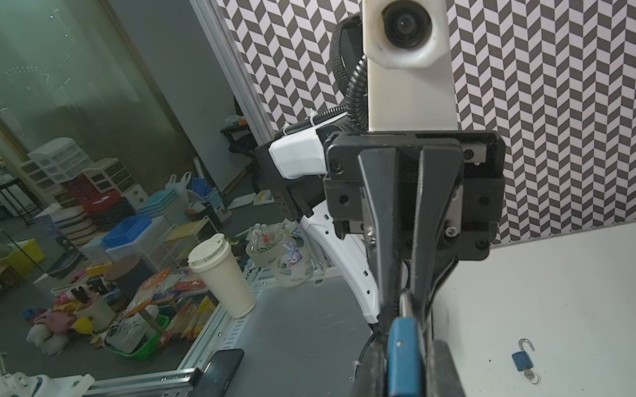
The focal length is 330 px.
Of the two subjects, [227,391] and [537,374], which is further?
[227,391]

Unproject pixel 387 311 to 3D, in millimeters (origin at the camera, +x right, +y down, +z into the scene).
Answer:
(25, 37, 111)

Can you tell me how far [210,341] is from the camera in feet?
2.813

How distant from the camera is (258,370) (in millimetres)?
727

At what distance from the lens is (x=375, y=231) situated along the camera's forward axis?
0.128 metres

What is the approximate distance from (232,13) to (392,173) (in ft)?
2.088

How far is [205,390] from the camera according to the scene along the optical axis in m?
0.732

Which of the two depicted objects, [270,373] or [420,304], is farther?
[270,373]

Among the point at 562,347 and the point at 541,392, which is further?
the point at 562,347

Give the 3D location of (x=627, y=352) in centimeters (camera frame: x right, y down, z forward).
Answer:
(48.0, 23.0, 41.9)

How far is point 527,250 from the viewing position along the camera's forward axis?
660 mm

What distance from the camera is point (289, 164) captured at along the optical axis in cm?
48.9

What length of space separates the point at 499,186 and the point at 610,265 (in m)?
0.620

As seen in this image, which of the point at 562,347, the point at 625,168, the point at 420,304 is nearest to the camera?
the point at 420,304

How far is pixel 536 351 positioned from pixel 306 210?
440mm

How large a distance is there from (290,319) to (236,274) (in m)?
0.162

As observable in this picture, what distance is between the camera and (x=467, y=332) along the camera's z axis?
1.887 ft

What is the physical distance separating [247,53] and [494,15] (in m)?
0.479

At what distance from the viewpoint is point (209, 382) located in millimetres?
746

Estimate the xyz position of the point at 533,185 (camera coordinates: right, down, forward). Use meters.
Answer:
(0.477, -0.027, 0.632)

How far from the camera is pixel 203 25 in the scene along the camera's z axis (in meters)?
0.681

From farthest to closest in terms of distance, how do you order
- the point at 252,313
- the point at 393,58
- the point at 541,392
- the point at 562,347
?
the point at 252,313, the point at 562,347, the point at 541,392, the point at 393,58

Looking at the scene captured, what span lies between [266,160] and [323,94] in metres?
0.240
